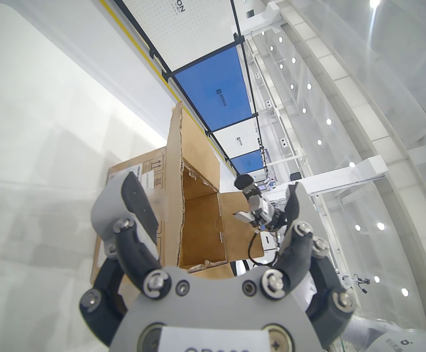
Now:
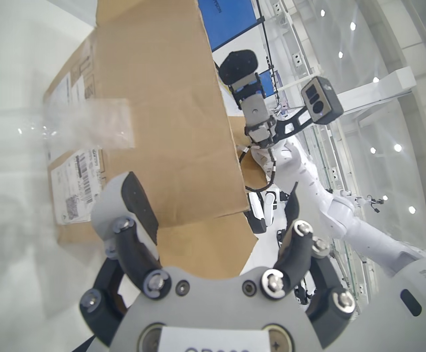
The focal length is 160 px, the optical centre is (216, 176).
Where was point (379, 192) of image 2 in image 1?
[370, 271]
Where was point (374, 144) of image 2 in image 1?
[358, 221]
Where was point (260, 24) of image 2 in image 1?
[254, 117]
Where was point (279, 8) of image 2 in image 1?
[270, 104]
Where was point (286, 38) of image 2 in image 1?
[275, 126]
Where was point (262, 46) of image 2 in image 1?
[255, 130]
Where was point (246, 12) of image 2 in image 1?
[244, 108]
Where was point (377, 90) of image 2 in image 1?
[354, 173]
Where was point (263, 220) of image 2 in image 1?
hidden
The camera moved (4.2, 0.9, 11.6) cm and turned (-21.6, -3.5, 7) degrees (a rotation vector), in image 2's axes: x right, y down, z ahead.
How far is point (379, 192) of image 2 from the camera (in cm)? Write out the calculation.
Same point in image 1: (370, 271)
Lens distortion: too large to triangulate
Depth by eye ≈ 475.4 cm
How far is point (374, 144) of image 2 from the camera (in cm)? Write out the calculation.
Same point in image 1: (358, 221)
Lens distortion: too large to triangulate
Depth by eye ≈ 464.3 cm
